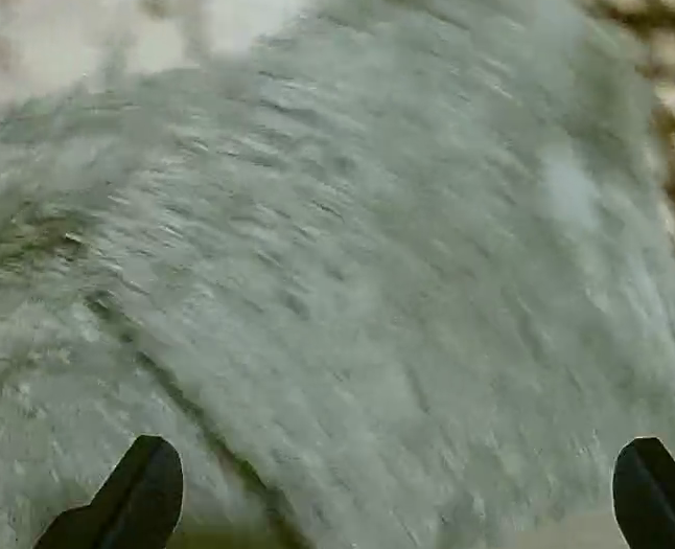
Taking depth into account, point 658,390 and point 316,444 are 11.3 centimeters apart.
Point 648,306 has a depth from the camera of 19.2 centimeters.
Point 648,306 and point 346,244 are 10.0 centimeters apart.
Point 316,444 lies at roughly 19.0 centimeters from the camera.
The distance from the camera to point 346,244 comes out to 19.3 centimeters.
The distance between the lens and point 598,200 is 19.4 centimeters.
The actual distance between point 598,200 and point 72,337 is close to 17.0 centimeters.
